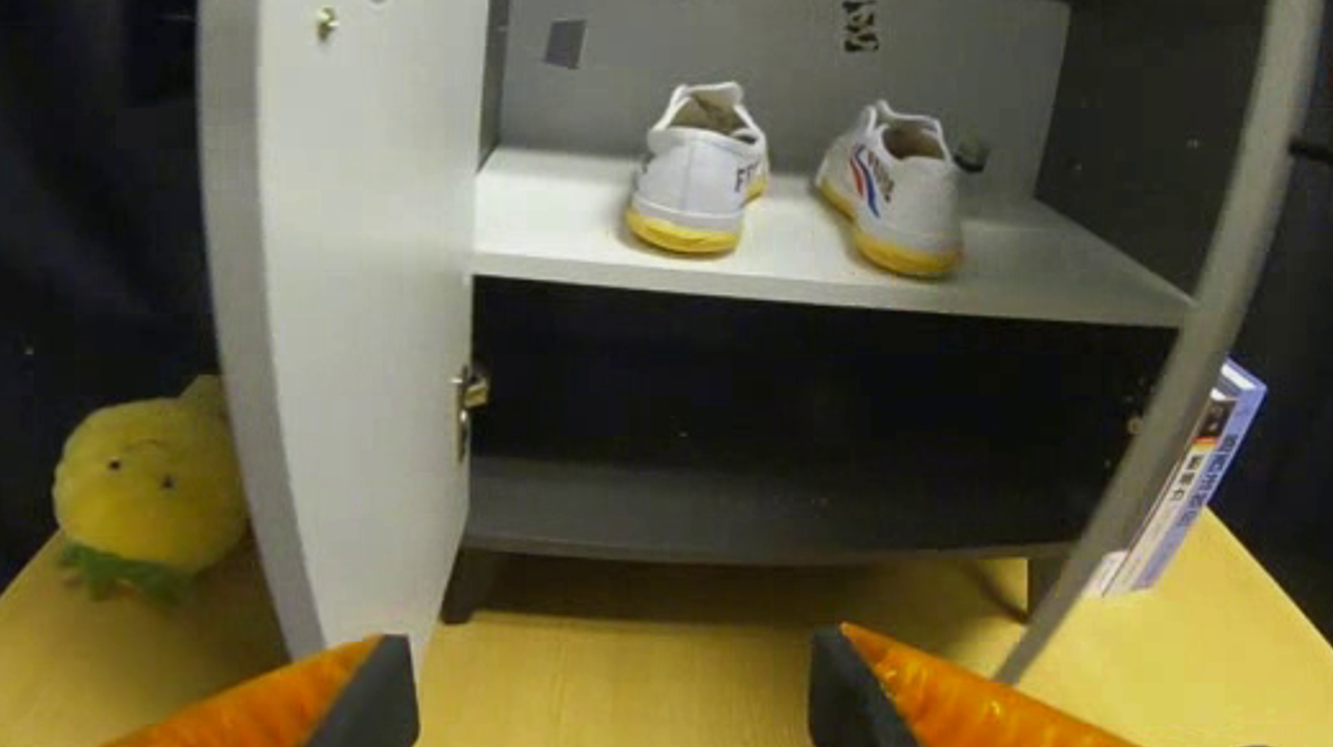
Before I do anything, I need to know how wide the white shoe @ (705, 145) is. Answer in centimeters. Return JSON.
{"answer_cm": 7.1}
